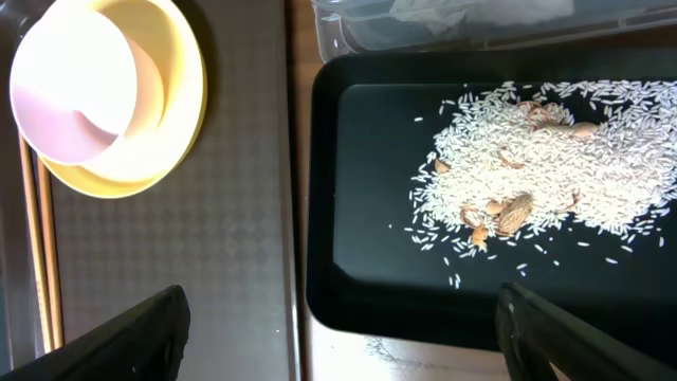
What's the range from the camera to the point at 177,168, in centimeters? 29.9cm, roughly.
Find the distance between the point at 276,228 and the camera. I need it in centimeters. 28.1cm from the camera.
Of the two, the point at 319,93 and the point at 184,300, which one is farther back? I'd go with the point at 319,93.
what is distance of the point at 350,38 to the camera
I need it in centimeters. About 25.8cm.
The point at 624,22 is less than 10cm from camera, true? no
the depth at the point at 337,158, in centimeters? Roughly 26.8cm.
